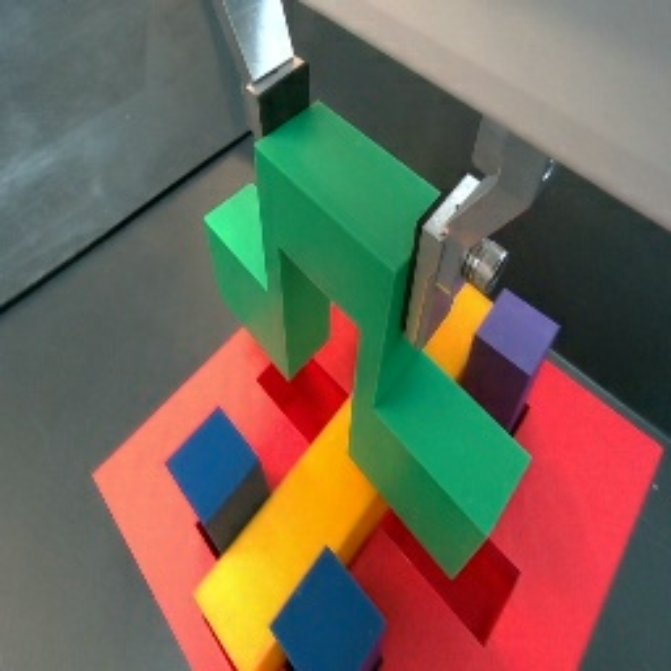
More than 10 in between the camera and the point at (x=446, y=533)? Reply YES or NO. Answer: NO
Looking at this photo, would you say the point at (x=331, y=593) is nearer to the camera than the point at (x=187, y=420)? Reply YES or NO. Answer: YES
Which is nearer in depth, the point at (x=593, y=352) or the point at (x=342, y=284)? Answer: The point at (x=342, y=284)
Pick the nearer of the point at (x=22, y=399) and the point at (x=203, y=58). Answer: The point at (x=22, y=399)
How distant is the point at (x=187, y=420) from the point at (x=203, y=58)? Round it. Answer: Approximately 14 in
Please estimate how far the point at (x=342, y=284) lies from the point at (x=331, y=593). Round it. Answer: Approximately 3 in
